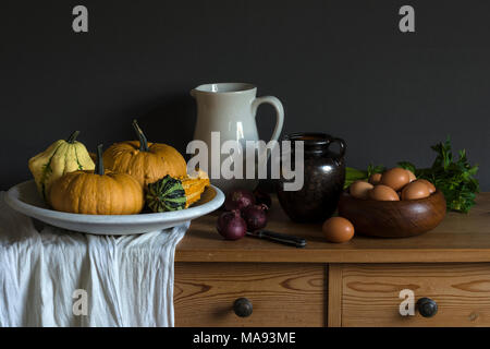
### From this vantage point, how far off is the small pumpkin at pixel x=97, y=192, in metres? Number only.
1.505

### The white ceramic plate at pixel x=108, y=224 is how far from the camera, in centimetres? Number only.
149.6

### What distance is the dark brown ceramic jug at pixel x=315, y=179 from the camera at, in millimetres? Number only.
1642

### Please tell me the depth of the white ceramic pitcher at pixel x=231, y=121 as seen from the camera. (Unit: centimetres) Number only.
176.6

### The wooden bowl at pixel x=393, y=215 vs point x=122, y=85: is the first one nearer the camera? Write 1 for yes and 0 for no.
1

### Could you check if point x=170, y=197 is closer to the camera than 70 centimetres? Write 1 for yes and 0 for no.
0

